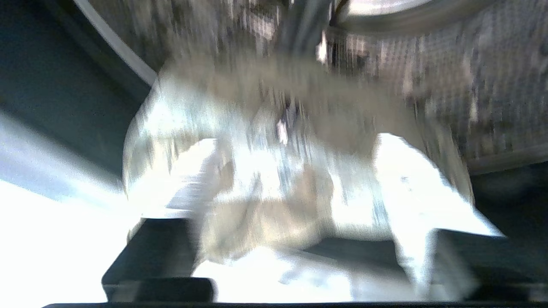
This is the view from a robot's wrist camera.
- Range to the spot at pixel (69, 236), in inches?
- Looks like 20 in.
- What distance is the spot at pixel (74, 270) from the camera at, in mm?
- Maybe 503 mm.
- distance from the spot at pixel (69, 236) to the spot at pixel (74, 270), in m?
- About 0.06 m.
